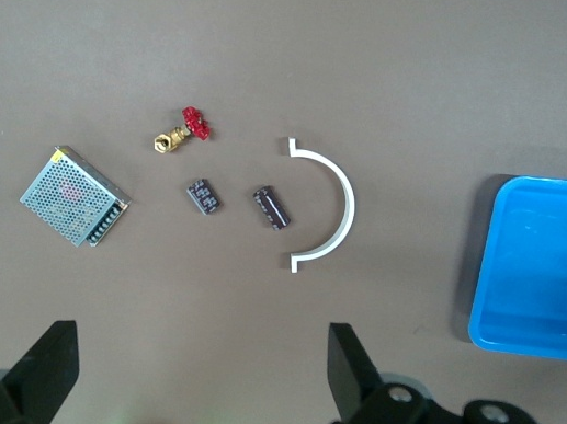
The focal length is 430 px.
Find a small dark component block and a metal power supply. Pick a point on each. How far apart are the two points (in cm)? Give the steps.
Small dark component block: at (265, 197), depth ≈ 60.8 cm
Metal power supply: at (70, 196), depth ≈ 61.4 cm
Offset in the image plane ≈ 28.2 cm
Depth offset = 61.4 - 60.8 = 0.6 cm
Distance = √(offset in the image plane² + depth offset²) = √(28.2² + 0.6²) = 28.2 cm
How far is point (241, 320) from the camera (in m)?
0.671
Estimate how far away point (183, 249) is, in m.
0.655
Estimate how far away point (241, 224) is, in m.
0.644
